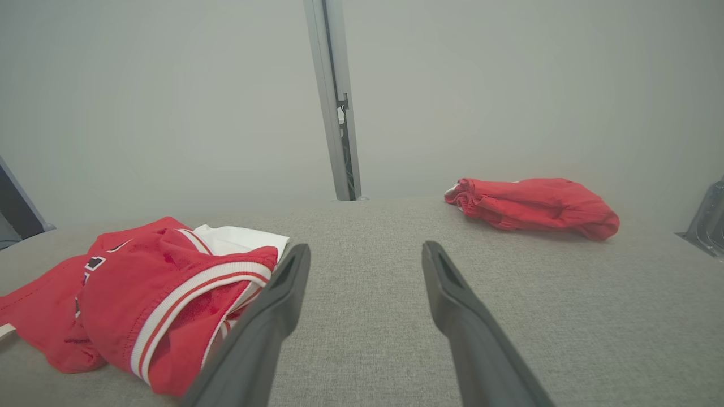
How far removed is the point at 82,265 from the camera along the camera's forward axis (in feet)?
1.03

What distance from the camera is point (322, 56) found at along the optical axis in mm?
603

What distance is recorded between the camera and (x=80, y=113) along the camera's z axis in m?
0.69

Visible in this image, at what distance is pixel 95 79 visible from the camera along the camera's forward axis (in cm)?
64.3

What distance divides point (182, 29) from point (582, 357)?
0.84m

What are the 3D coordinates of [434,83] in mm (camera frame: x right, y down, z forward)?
(165, -314, 612)

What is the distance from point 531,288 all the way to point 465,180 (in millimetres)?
185

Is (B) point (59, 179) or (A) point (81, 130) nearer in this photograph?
(A) point (81, 130)

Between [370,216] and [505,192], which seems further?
[370,216]

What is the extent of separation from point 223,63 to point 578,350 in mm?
770

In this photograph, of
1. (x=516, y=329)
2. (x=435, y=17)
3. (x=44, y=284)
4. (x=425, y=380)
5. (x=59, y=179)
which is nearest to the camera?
(x=425, y=380)

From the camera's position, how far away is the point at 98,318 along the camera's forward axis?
0.18 m

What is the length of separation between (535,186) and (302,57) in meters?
0.54

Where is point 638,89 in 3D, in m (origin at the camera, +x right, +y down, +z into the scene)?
(0.616, -0.302, 0.582)

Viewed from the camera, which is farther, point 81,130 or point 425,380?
point 81,130

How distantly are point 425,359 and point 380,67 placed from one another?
1.973 feet

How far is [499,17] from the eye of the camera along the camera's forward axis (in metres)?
0.54

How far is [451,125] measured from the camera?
25.75 inches

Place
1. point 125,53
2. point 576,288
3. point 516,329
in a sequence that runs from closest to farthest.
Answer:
point 516,329 < point 576,288 < point 125,53

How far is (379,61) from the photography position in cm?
59.9

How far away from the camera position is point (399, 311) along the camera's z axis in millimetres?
229

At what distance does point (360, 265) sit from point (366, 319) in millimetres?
69

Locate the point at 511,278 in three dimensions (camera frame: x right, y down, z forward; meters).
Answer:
(0.139, 0.048, 0.253)
